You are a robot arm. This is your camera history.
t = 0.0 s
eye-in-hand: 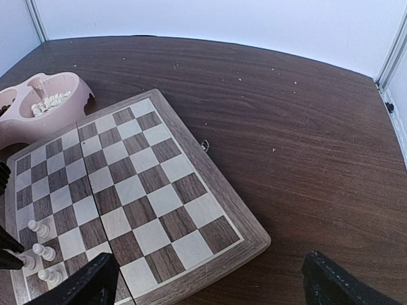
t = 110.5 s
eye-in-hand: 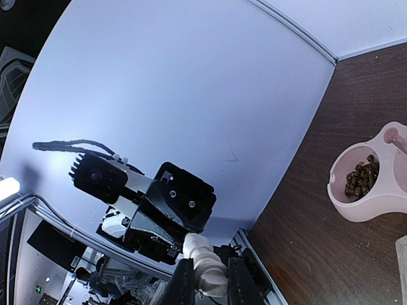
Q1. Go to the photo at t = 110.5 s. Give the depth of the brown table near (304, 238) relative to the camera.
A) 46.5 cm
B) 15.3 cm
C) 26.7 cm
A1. A)

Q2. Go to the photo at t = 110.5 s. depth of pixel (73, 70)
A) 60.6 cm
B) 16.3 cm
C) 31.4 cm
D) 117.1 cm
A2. A)

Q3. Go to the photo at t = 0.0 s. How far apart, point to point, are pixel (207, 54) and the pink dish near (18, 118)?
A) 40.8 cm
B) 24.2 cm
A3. A)

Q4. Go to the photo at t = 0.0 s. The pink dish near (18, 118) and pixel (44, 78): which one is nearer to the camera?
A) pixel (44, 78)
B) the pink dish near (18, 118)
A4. B)

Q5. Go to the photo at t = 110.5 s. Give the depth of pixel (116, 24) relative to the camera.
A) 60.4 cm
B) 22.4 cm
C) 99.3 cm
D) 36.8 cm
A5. A)

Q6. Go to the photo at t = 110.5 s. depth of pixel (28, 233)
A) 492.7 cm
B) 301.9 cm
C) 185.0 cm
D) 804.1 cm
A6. B)

